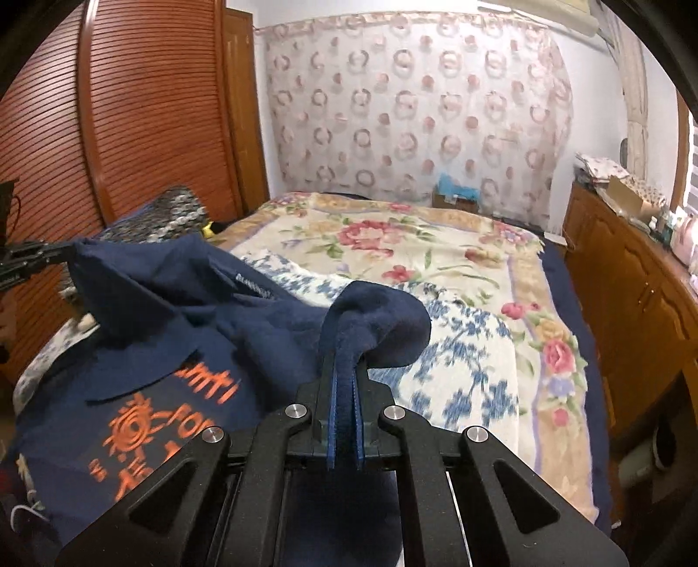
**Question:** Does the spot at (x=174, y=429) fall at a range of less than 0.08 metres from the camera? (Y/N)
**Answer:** N.

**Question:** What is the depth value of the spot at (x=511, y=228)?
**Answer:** 1.110 metres.

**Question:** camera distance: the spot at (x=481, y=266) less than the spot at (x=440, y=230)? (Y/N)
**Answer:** Y.

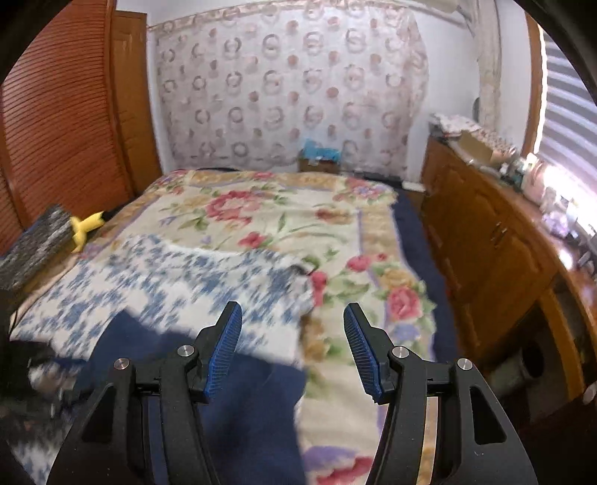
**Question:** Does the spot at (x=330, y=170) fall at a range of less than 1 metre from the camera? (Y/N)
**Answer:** N.

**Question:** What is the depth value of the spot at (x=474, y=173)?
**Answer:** 0.955 metres.

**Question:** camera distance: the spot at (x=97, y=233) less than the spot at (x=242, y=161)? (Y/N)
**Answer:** Y.

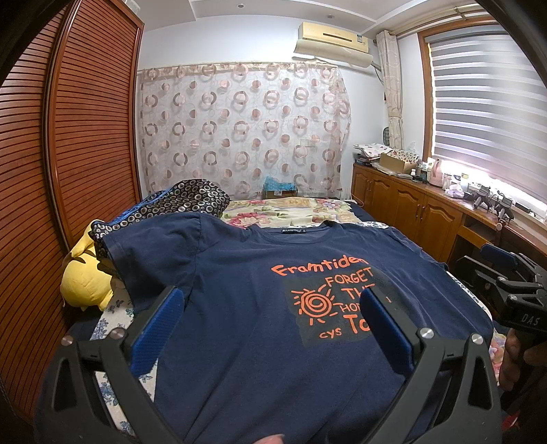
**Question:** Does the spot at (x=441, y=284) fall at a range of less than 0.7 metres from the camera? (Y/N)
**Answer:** Y.

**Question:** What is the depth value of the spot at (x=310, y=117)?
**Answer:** 2.061 metres.

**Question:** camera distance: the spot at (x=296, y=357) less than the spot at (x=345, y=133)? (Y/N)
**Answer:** Y.

